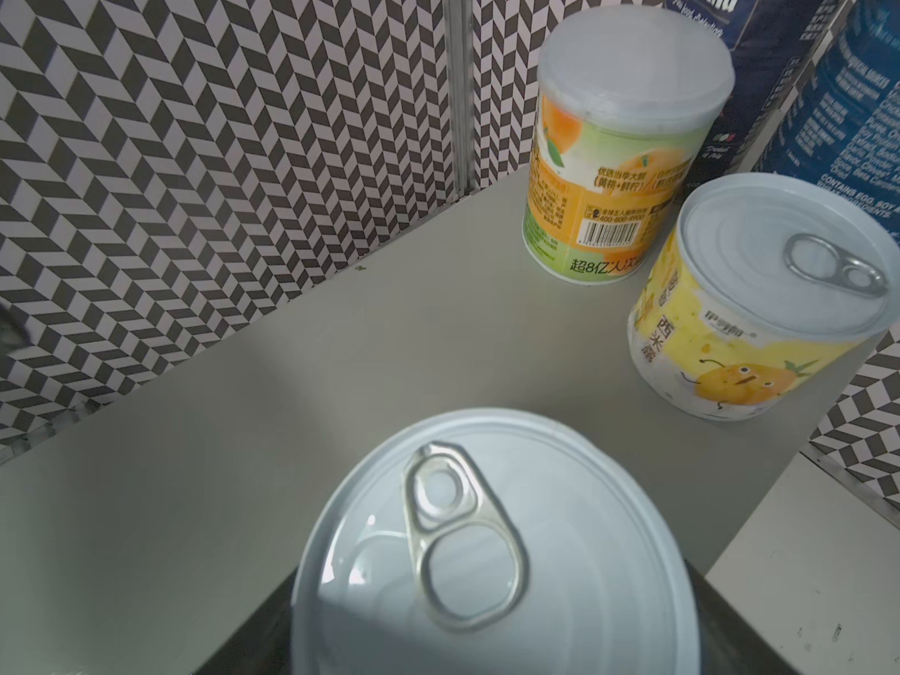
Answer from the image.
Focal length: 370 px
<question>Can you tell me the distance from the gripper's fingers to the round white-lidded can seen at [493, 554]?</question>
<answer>2.6 centimeters.</answer>
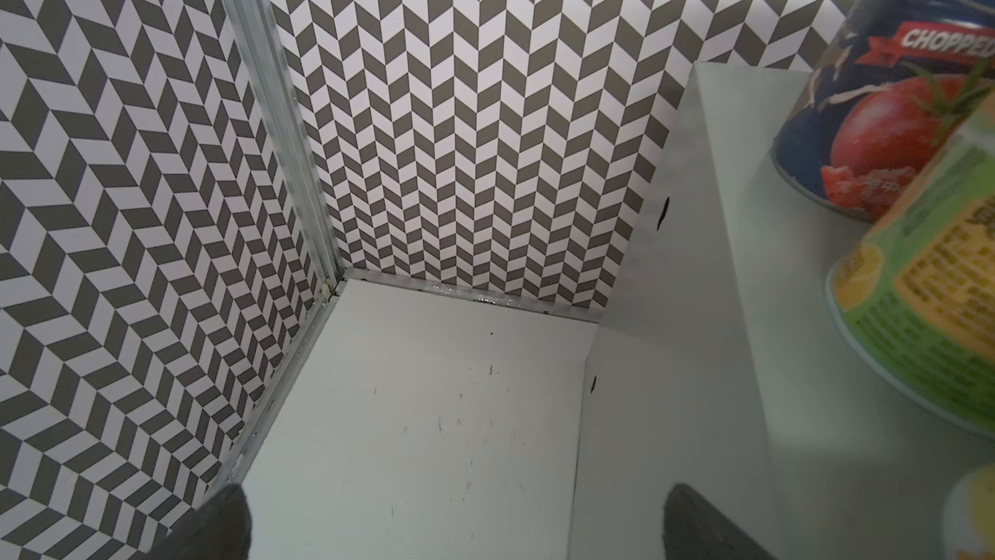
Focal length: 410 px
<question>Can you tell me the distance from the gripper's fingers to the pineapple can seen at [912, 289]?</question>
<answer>14.6 centimeters.</answer>
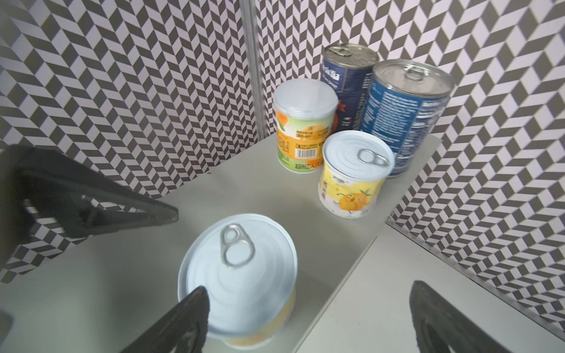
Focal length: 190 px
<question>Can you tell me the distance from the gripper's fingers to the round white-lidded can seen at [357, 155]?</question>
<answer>15.4 centimeters.</answer>
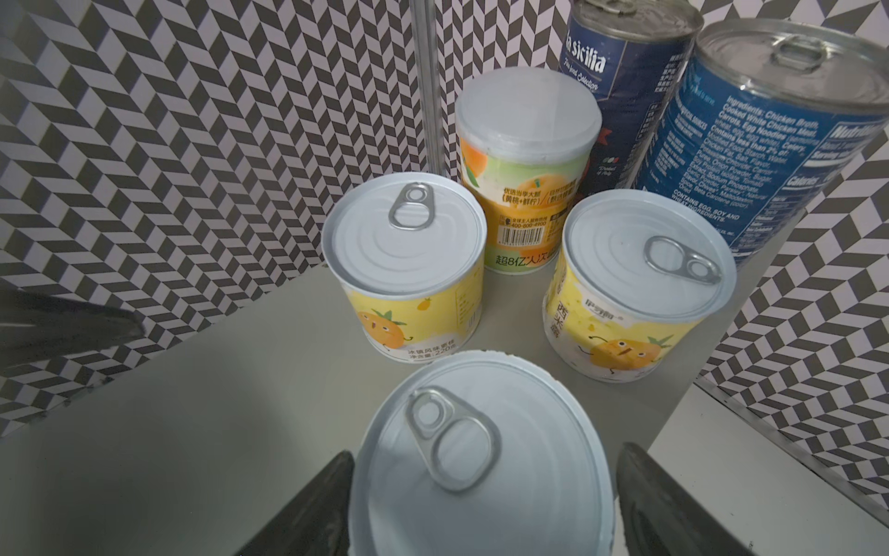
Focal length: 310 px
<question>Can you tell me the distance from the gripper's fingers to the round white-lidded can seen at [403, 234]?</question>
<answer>10.0 centimeters.</answer>
